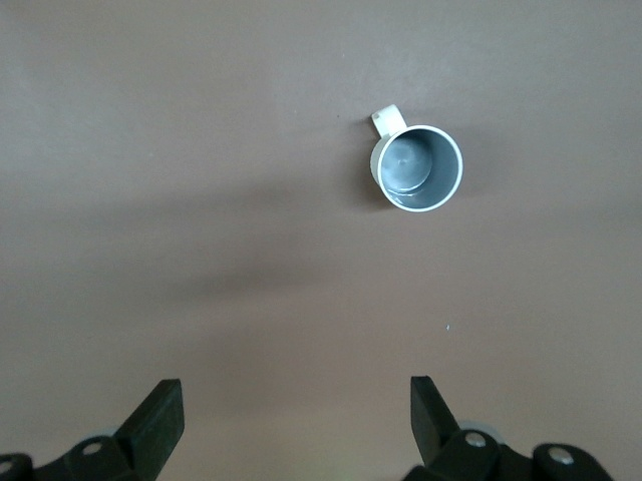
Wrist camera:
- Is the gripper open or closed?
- The gripper is open, with a wide gap between its two black fingers.
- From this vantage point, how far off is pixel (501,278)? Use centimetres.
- 50.1 cm.
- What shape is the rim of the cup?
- The rim of the cup is round.
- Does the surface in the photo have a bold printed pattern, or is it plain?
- The surface is plain, with only soft shadows and reflections on it.
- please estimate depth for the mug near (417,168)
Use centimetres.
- 44.9 cm.
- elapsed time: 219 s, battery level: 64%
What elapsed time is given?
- The elapsed time given is 219 s.
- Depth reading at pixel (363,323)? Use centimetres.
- 52.3 cm.
